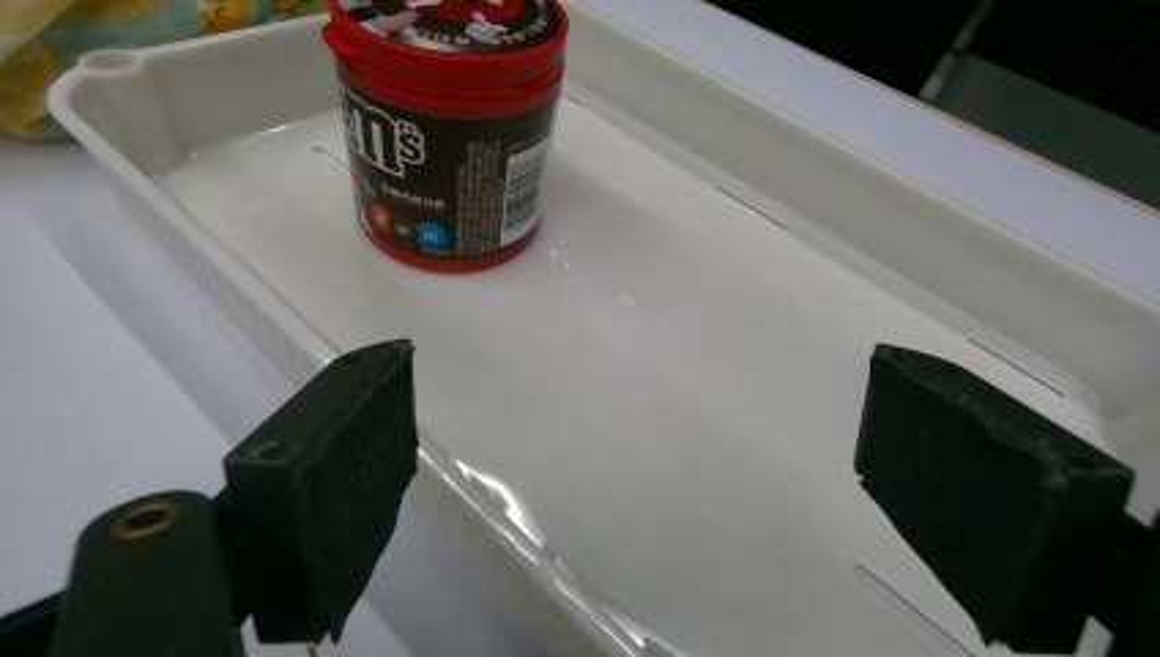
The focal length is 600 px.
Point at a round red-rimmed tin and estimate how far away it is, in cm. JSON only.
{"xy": [450, 64], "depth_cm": 14.6}
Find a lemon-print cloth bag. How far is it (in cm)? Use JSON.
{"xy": [50, 28], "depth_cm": 19.5}
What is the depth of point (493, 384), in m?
0.174
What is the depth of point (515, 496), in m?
0.153
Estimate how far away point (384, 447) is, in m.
0.082
